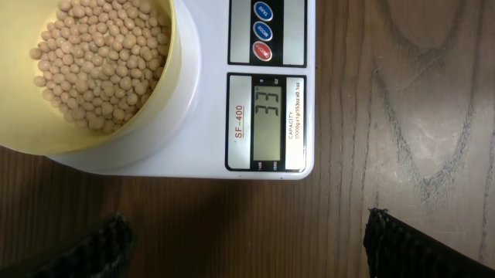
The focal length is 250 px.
What's the biggest dimension of the display (mm)? No need to be exact.
Answer: 51 millimetres
Determine the physical width of the display. Report lengths in mm. No need to be exact.
Answer: 19 millimetres
Where along the depth axis is the display, counting from the camera (mm)? No need to be exact.
Answer: 176 millimetres
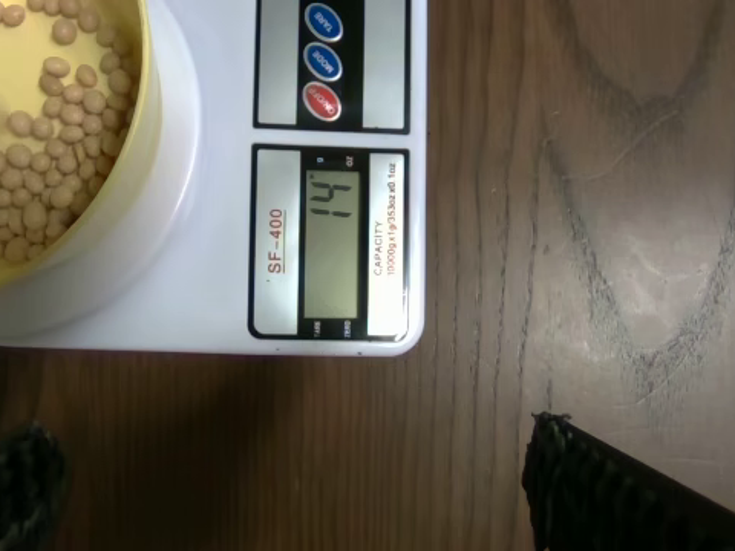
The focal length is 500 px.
Where along the depth axis is the scale, counting from the camera (mm)? No need to be exact.
Answer: 174 millimetres
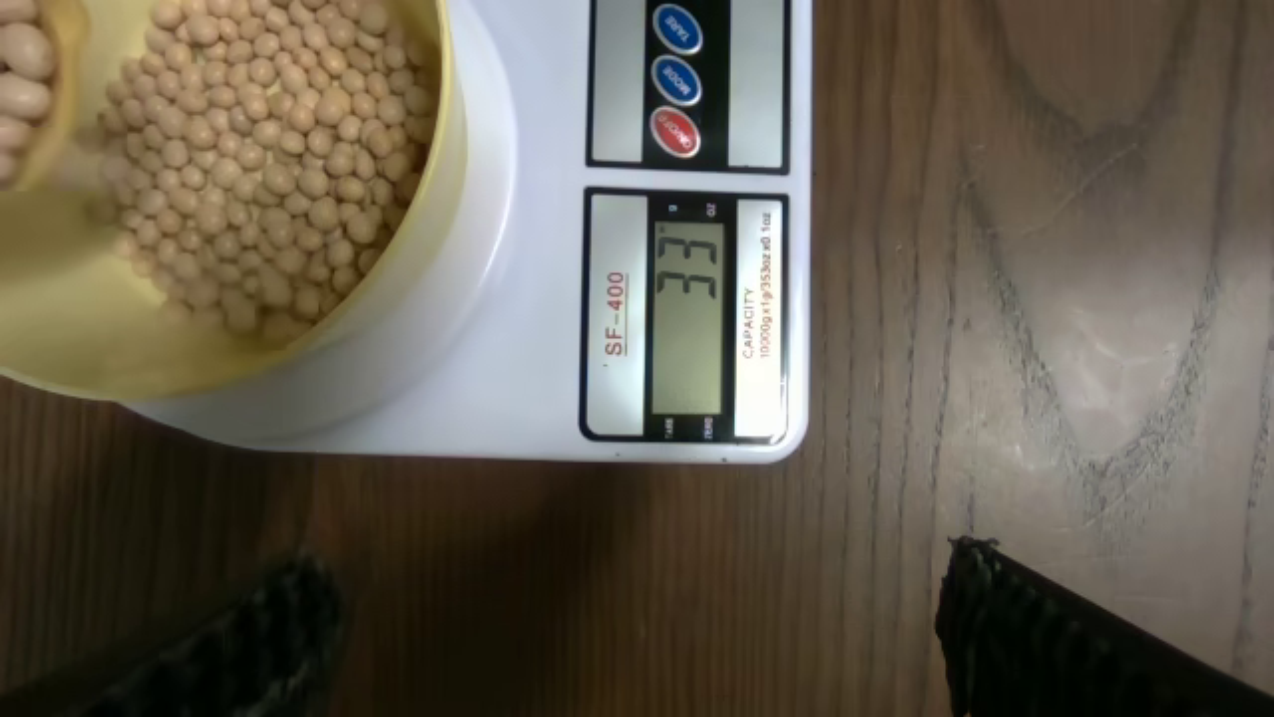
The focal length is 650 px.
Where along the depth axis is the display, counting from the camera (mm)? No need to be exact.
Answer: 174 millimetres
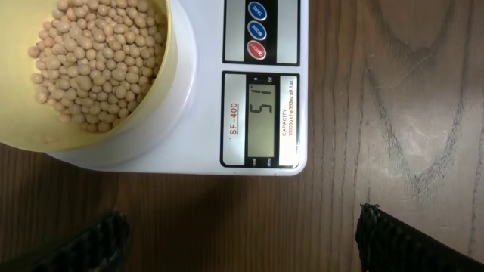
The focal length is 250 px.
Where along the depth axis is the scale, counting from the camera (mm)? No need to be exact.
Answer: 174 millimetres
